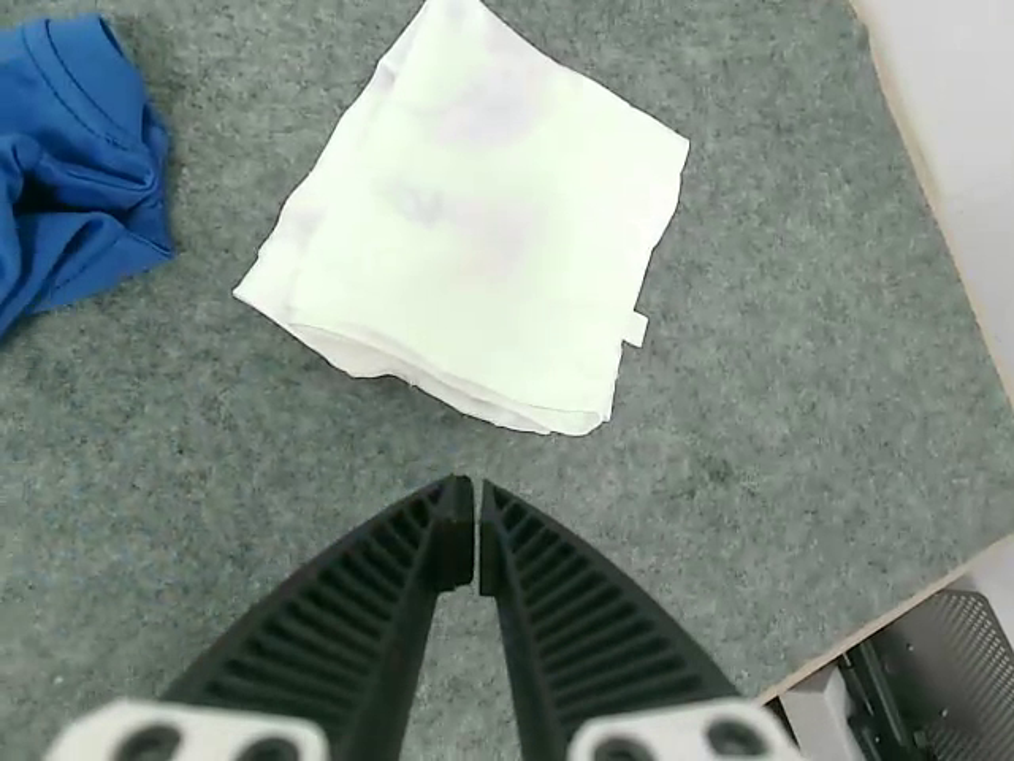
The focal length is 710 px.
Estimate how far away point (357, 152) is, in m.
0.29
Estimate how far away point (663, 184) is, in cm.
33.0
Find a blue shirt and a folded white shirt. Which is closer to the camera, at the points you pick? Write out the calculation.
Blue shirt: pixel (72, 143), depth ≈ 24.8 cm
Folded white shirt: pixel (476, 222), depth ≈ 30.1 cm
Comparison: 24.8 < 30.1
Closer: blue shirt
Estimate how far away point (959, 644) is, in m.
0.97
